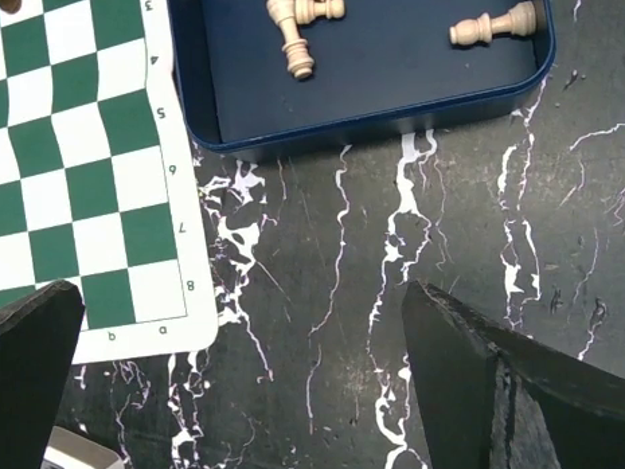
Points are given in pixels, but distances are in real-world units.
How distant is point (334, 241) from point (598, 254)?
141 mm

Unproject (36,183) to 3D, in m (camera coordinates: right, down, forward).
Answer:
(-0.191, -0.035, 0.388)

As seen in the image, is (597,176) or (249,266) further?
(249,266)

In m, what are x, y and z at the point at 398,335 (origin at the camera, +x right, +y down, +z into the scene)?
(0.048, 0.058, 0.339)

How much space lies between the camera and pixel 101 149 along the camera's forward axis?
1.235 feet

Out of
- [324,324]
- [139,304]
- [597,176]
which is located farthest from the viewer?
[139,304]

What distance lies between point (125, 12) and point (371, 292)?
239 mm

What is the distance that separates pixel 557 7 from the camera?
0.319m

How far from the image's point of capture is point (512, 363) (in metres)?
0.092

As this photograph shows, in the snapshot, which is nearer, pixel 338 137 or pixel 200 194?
pixel 338 137

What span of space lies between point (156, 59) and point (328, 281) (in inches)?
7.01

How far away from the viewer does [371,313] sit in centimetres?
34.3

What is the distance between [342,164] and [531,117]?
0.106 m

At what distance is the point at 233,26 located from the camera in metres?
0.355

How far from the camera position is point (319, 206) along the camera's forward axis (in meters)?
0.348

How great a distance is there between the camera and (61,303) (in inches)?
5.32

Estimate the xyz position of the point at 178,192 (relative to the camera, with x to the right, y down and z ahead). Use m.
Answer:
(-0.086, -0.027, 0.365)

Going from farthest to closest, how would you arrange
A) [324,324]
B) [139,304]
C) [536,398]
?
[139,304] > [324,324] > [536,398]

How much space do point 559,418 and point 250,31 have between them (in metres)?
0.322

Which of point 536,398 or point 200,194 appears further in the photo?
point 200,194

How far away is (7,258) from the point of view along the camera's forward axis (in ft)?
1.294

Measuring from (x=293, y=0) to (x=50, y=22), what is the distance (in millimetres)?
176

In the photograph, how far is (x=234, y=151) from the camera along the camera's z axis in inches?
12.03
